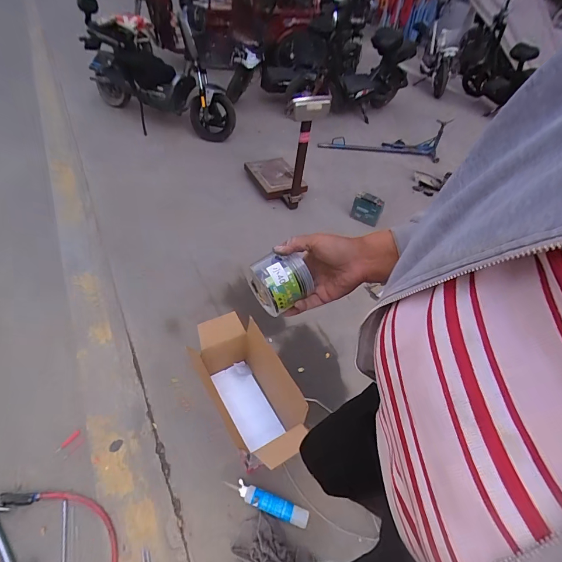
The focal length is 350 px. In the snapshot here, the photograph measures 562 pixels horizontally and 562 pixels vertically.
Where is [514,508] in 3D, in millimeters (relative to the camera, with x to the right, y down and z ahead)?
(106, 103, 156)

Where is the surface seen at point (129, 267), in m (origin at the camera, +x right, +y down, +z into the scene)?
(-0.736, -0.064, 1.678)

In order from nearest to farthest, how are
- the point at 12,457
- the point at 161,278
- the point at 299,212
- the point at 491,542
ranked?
1. the point at 491,542
2. the point at 12,457
3. the point at 161,278
4. the point at 299,212

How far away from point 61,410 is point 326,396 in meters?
0.998

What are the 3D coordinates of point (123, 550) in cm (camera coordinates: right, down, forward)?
(-44.8, 76.7, 98.4)

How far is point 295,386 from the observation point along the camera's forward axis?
144.6 centimetres

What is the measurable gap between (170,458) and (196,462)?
9.0 centimetres

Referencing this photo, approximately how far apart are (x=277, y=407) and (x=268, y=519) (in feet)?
1.321

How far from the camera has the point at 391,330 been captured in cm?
25.8

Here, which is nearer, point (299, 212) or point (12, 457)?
point (12, 457)

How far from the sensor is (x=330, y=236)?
44.3cm

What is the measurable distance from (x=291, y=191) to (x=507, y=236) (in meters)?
2.369

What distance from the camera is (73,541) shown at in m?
0.977

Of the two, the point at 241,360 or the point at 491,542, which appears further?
the point at 241,360

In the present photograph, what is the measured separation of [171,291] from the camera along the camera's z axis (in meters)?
1.711

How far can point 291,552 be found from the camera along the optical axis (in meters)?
0.986

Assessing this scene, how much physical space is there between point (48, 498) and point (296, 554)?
755mm

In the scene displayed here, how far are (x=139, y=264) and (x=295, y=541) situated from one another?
4.406ft

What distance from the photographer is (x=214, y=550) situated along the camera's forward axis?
1003 mm

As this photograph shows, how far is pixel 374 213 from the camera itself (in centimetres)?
240.2

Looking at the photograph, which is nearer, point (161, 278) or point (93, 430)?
point (93, 430)

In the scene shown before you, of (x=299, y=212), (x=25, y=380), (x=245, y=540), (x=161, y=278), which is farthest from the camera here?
(x=299, y=212)

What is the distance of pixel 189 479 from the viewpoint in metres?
1.131
